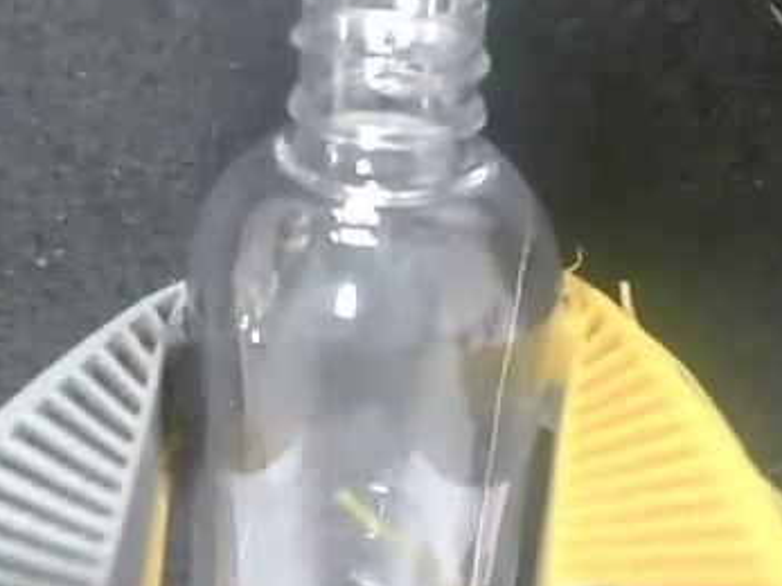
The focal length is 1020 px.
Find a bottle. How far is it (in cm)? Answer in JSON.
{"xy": [377, 258], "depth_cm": 10.4}
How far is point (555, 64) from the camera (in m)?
0.12
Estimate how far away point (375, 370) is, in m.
0.10
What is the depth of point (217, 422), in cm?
11.1
